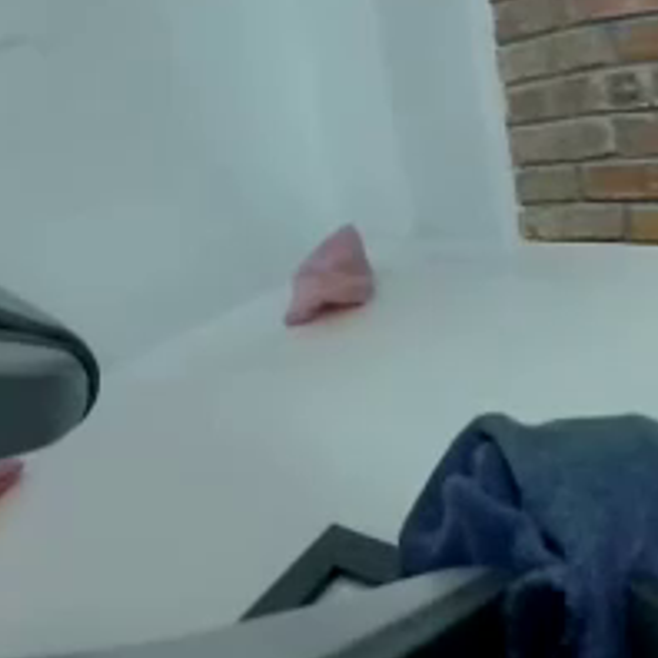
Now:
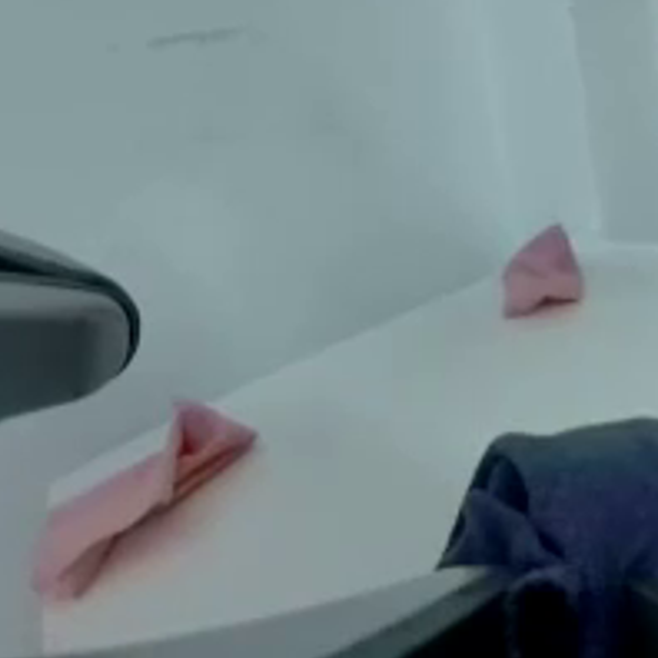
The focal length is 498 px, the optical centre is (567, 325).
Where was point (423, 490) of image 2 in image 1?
[146, 512]
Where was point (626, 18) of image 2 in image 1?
[438, 10]
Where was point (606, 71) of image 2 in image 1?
[414, 65]
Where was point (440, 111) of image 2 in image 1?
[242, 111]
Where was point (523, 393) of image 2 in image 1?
[269, 406]
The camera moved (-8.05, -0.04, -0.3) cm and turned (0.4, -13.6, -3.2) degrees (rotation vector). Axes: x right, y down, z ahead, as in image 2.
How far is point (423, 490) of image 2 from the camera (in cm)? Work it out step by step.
Same point in image 1: (146, 512)
Lens distortion: too large to triangulate
Depth by eye ≈ 22.3 cm
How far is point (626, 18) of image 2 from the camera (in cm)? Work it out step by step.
Same point in image 1: (438, 10)
Lens distortion: too large to triangulate
Depth by eye ≈ 59.3 cm
